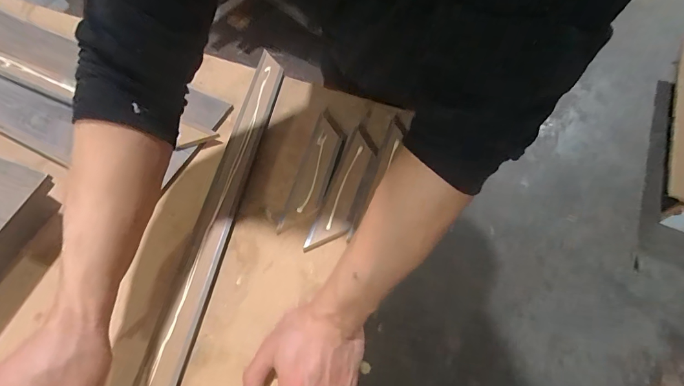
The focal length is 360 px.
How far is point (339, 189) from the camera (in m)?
0.466
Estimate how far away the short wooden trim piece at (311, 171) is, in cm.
49.1
